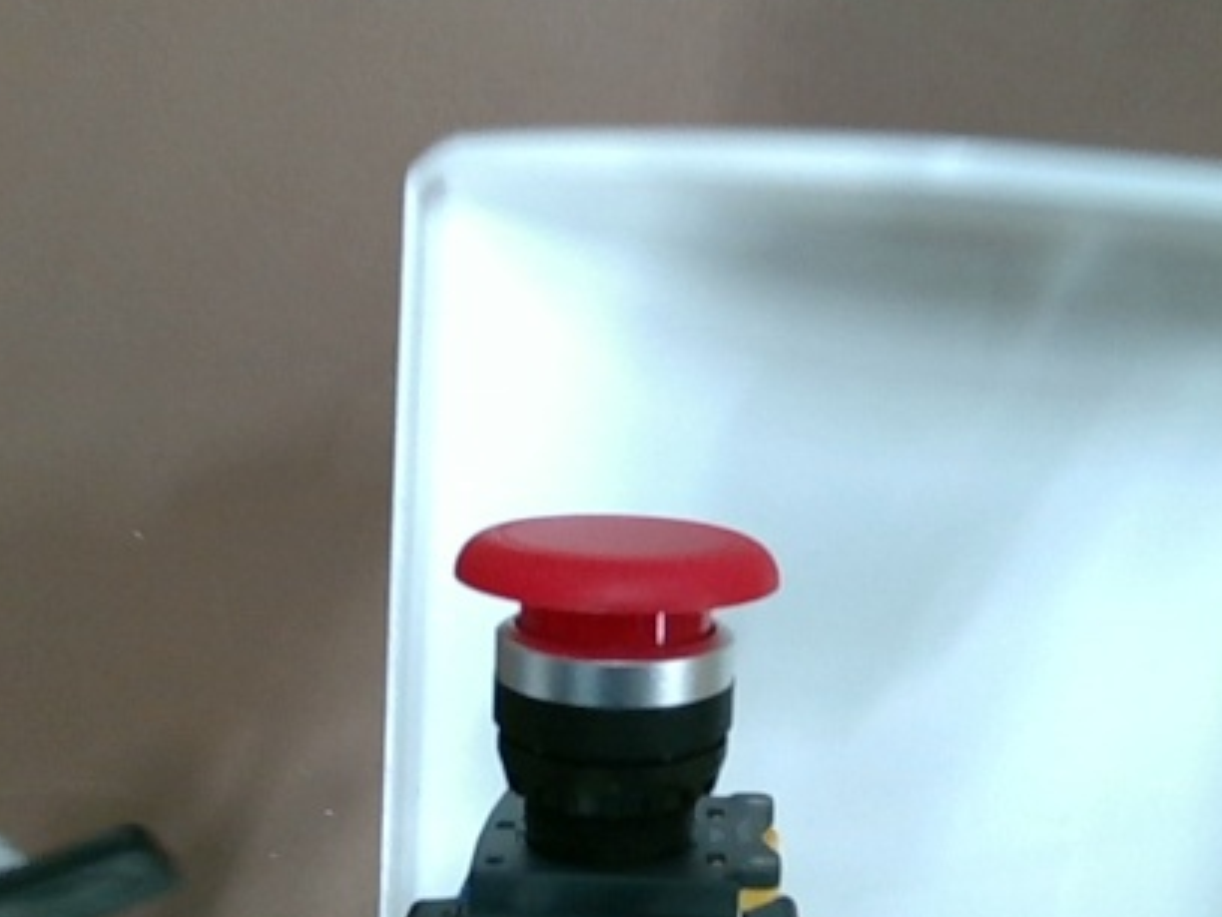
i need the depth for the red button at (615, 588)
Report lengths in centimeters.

Its depth is about 13.0 cm.

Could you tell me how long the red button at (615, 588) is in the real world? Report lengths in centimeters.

Around 3.6 cm long.

